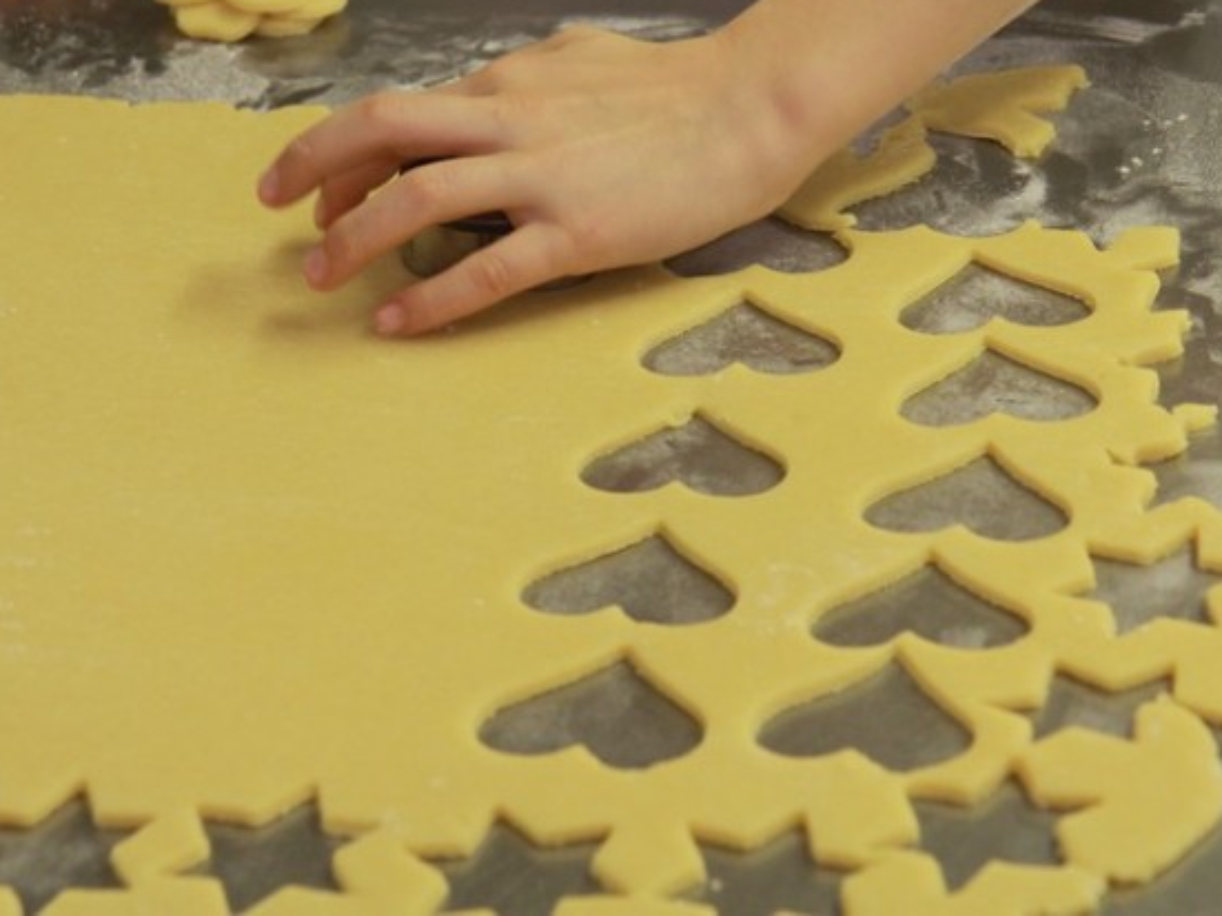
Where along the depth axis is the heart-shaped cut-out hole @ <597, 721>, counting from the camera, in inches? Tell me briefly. From the lens, the heart-shaped cut-out hole @ <597, 721> is about 37.5 in away.
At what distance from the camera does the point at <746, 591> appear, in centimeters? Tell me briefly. Along the camera's viewing axis, the point at <746, 591> is 98.3 cm out.
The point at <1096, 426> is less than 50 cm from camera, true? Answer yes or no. no
